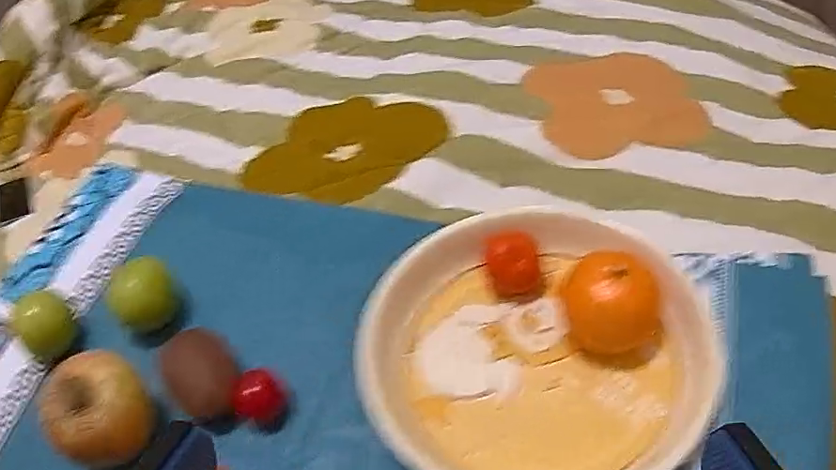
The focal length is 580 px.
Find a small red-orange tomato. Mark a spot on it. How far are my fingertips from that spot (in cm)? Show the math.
Where the fingertips would meet: at (460, 425), depth ≈ 12.9 cm
Small red-orange tomato: at (514, 261), depth ≈ 34.4 cm
Forward = object depth - fingertip depth = 34.4 - 12.9 = 21.5 cm
Right of the fingertips ≈ 3.4 cm
Down from the fingertips ≈ -4.0 cm
Straight-line distance = sqrt(forward^2 + right^2 + down^2) = sqrt(21.5^2 + 3.4^2 + (-4.0)^2) = 22.1 cm
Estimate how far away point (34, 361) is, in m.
0.358
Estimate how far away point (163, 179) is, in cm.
48.9
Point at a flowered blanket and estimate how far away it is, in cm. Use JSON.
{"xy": [503, 95], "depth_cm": 83.0}
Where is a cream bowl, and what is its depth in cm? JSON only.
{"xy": [702, 376], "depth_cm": 29.2}
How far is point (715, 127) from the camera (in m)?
0.760
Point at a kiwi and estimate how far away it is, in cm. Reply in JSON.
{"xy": [199, 371], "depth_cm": 30.8}
